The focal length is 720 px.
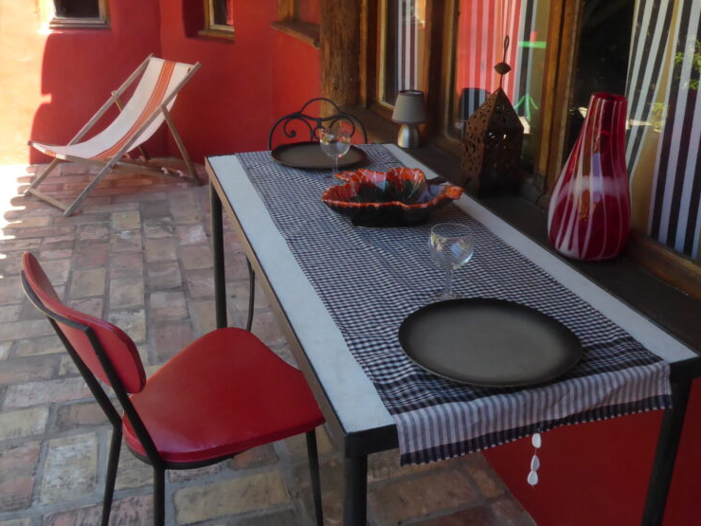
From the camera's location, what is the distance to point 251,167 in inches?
93.6

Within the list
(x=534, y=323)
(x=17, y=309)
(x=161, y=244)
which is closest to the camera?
(x=534, y=323)

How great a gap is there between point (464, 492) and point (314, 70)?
2550 millimetres

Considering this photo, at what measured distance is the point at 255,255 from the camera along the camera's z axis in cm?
168

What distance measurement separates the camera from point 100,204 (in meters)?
4.58

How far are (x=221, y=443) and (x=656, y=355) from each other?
2.97 ft

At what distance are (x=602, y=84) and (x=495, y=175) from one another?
413 millimetres

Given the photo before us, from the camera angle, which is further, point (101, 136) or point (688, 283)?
point (101, 136)

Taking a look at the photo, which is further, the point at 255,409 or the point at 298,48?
the point at 298,48

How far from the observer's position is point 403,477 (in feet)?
7.30

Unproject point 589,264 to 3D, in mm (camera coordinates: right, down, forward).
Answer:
(559, 4, 1658)

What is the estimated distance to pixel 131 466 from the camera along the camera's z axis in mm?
2268

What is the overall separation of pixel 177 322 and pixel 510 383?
221cm

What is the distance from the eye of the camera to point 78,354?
4.96 feet

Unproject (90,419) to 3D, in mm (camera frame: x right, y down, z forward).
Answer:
(-861, 517, 2475)

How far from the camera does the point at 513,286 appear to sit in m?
1.53

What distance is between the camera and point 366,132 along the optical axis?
314cm

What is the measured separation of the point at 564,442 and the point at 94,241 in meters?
2.95

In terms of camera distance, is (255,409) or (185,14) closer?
(255,409)

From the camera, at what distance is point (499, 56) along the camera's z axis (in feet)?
7.71

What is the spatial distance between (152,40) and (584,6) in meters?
4.35

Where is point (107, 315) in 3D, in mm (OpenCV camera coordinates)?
(-1043, 221, 3178)

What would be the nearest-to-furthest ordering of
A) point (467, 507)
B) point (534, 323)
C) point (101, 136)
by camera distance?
point (534, 323)
point (467, 507)
point (101, 136)
